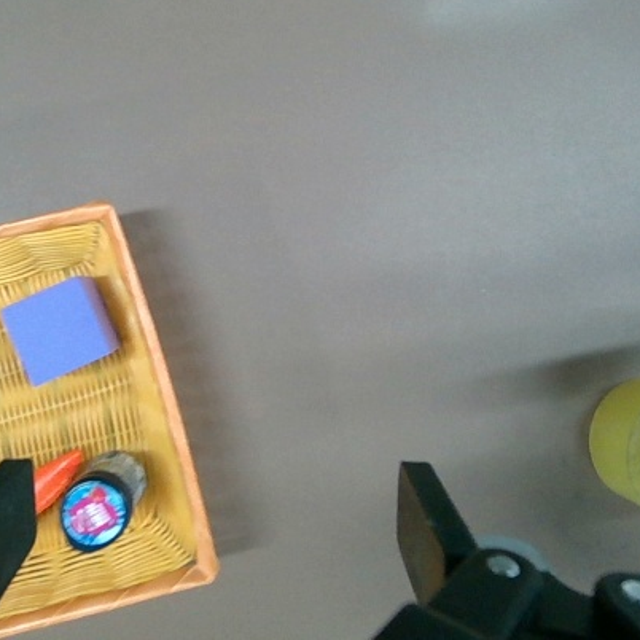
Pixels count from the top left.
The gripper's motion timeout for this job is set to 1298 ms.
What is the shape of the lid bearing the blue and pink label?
The lid is round.

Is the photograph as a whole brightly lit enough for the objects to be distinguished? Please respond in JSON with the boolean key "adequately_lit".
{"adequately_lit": true}

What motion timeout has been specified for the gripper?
The specified motion timeout is 1298 ms.

Measure the sideways offset of the block seen at 58,328 from the jaws. [m] Leave out the unit. Use signs: + is right.
-0.129

How far off is the block seen at 58,328 from whoever took this picture (m)? Leave out the unit.
0.434

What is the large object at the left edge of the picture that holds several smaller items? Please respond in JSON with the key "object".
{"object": "wicker basket"}

